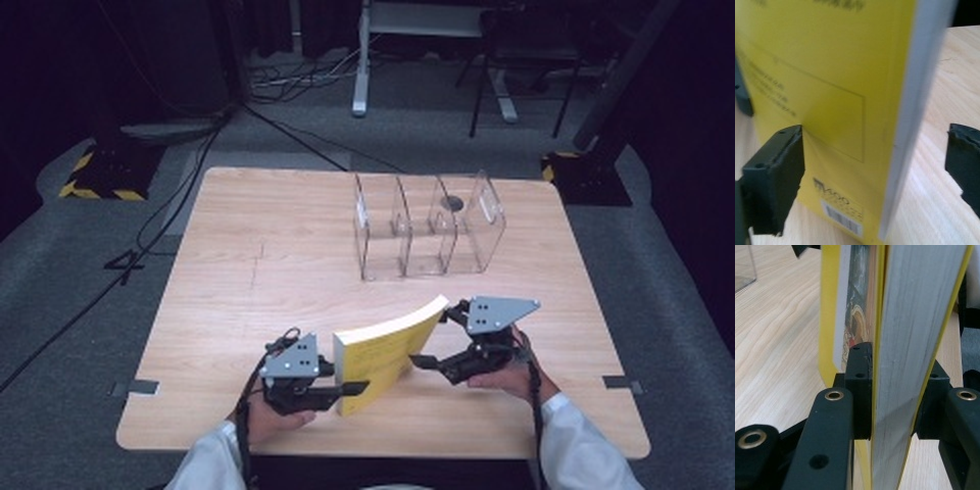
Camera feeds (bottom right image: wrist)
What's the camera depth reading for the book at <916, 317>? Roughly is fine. 6 centimeters
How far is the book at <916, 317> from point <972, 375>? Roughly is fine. 36 centimeters
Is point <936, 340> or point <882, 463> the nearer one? point <936, 340>
